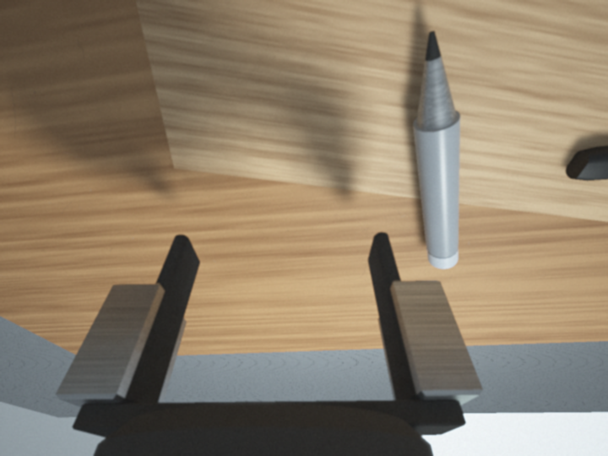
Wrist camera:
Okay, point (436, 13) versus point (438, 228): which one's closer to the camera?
point (436, 13)
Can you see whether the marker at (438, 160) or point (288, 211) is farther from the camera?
point (288, 211)
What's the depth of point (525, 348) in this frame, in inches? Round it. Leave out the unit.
82
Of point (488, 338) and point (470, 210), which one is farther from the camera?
point (488, 338)
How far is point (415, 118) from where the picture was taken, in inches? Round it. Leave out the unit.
4
